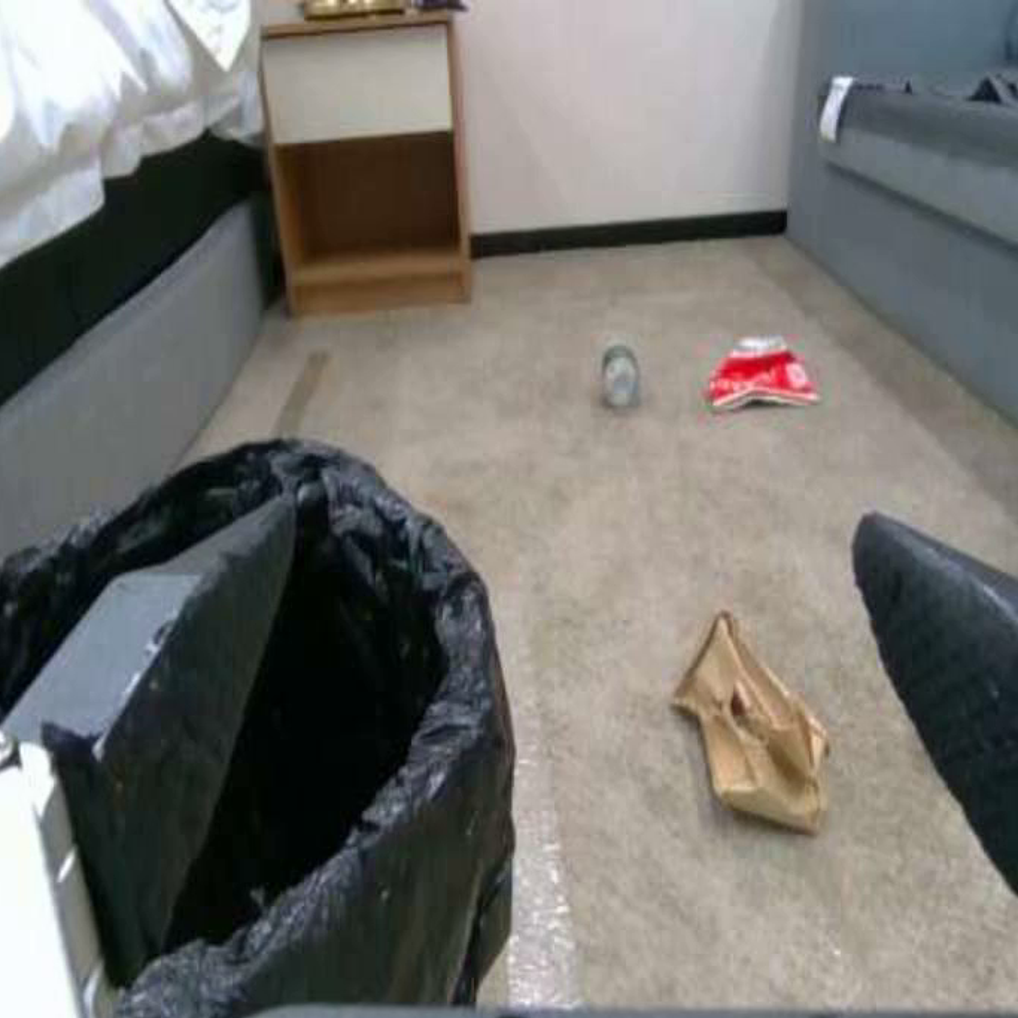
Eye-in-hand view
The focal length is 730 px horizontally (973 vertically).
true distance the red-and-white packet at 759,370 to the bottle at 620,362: 223 mm
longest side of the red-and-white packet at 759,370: 151 mm
